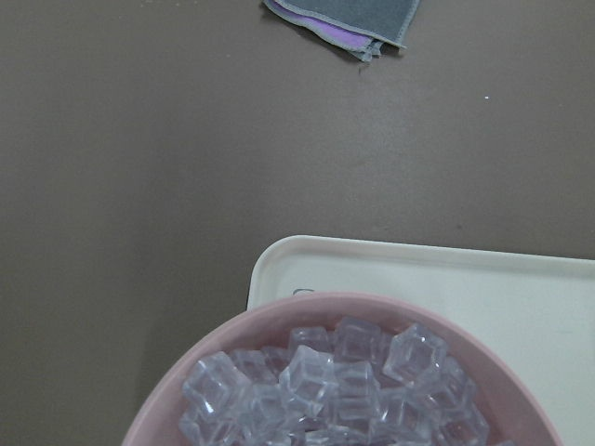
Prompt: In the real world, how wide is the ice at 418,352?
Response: approx. 1.0 inches

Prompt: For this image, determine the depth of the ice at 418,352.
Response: approx. 8.3 inches

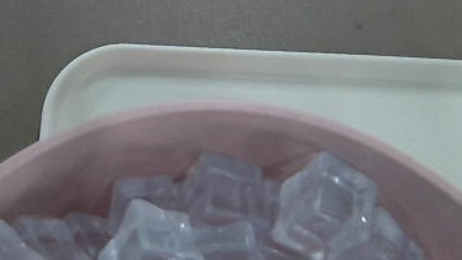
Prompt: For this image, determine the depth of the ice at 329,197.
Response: approx. 7.1 inches

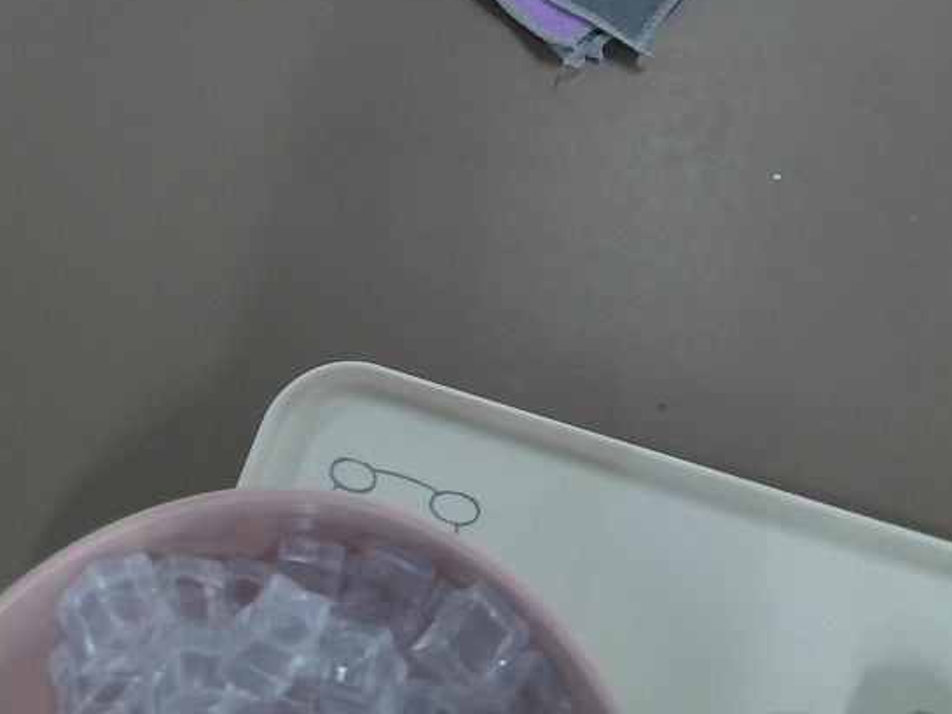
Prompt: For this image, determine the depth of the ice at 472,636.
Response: approx. 8.8 inches

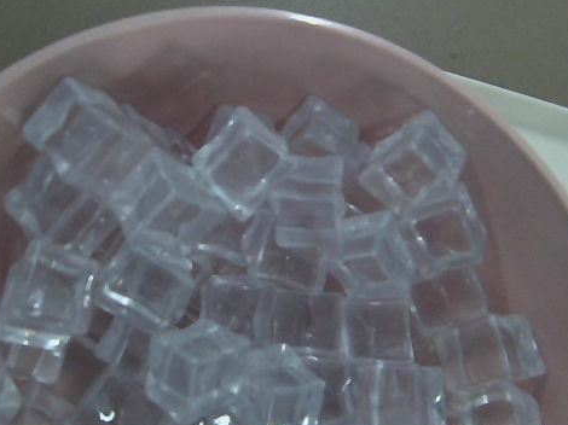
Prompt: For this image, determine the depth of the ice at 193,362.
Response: approx. 6.4 inches

